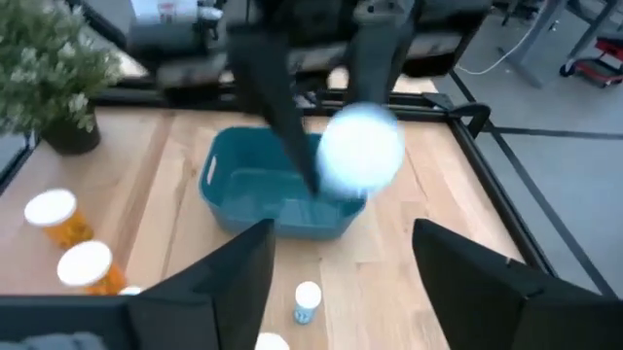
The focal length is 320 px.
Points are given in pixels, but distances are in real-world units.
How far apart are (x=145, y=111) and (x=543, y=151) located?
234.5 centimetres

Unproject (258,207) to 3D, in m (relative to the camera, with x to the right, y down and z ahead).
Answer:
(-0.078, 0.045, 0.451)

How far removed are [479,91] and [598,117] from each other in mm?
937

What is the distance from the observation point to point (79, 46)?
371 mm

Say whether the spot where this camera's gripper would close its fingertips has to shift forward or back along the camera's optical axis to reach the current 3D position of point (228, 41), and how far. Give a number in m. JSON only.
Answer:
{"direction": "forward", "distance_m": 0.039}

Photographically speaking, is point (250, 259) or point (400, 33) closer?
point (250, 259)

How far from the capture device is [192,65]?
0.169 meters

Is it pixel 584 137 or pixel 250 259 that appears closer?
pixel 250 259

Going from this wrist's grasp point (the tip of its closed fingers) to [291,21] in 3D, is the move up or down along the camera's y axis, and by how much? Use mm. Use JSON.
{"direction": "up", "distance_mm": 98}

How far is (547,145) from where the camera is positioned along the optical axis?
209.2 centimetres

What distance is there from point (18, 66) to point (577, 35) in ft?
15.475

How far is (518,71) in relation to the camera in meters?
2.790

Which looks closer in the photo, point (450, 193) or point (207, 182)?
point (207, 182)

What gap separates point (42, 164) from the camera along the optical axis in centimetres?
45.5

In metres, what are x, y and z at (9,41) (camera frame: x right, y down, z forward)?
(-0.322, -0.143, 0.331)

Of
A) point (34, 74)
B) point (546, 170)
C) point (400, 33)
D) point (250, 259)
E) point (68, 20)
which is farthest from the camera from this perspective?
point (546, 170)

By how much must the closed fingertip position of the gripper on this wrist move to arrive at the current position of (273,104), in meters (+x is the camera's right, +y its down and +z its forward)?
(-0.029, -0.053, 0.040)

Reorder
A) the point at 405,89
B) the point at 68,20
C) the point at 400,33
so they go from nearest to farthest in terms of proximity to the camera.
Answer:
1. the point at 400,33
2. the point at 68,20
3. the point at 405,89

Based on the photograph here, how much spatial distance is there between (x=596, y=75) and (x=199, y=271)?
3837mm

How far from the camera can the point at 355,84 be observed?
15.8 cm

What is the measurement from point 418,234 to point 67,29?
0.461 meters

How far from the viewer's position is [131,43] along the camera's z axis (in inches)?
5.78

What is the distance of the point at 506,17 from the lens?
354.3 cm

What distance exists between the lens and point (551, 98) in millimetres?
2548

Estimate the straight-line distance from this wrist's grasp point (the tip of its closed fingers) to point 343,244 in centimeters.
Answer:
33.1

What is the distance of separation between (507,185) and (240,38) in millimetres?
1995

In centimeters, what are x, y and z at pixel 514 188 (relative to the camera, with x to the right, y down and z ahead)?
(114.6, 6.8, 177.2)
